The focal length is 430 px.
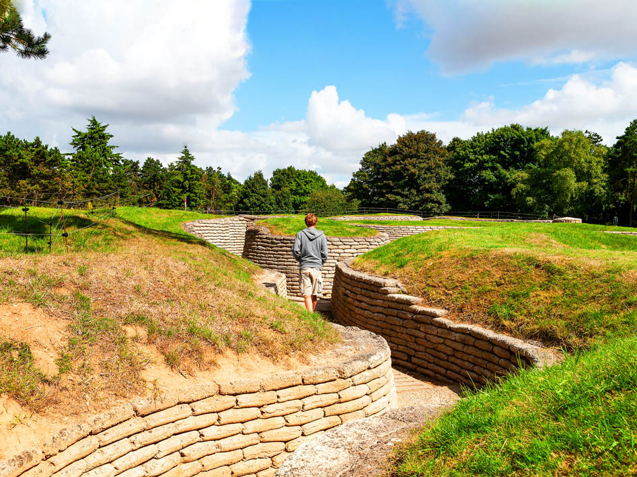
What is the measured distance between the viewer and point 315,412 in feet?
15.6

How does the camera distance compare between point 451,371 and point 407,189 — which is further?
point 407,189

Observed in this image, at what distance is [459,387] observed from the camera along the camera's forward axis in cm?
695

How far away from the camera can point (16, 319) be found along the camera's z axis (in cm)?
420

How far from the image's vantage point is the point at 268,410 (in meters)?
4.47

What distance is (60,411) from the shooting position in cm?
352

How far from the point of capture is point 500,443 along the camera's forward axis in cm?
258

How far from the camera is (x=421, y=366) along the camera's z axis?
25.7ft

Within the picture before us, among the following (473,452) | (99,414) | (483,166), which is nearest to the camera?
(473,452)

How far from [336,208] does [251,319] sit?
4861 centimetres

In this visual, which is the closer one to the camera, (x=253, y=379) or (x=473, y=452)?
(x=473, y=452)

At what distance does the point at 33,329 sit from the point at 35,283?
31.6 inches

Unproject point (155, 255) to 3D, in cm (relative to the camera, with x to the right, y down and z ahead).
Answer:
(-265, 28, 691)

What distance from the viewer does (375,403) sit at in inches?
211

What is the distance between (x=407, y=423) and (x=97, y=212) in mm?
14478

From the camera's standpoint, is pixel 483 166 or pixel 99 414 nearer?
pixel 99 414

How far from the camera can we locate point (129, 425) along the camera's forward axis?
3.65m

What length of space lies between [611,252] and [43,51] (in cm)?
1276

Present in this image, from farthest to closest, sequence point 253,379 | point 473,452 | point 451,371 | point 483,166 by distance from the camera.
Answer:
point 483,166 → point 451,371 → point 253,379 → point 473,452

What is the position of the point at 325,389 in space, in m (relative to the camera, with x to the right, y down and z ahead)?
(0.08, 1.72, 4.84)

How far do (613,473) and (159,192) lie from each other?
58.6m

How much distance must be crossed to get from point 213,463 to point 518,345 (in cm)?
422

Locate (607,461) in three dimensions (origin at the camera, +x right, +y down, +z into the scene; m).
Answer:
(1.46, 1.12, 2.15)
